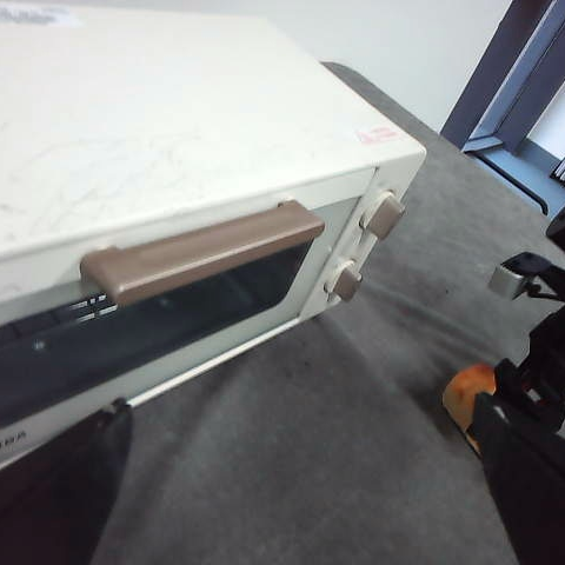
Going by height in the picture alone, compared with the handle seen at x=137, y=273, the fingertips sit lower.
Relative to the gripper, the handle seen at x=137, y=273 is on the left.
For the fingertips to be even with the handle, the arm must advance 12 cm.
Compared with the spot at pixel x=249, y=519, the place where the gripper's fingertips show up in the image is higher.
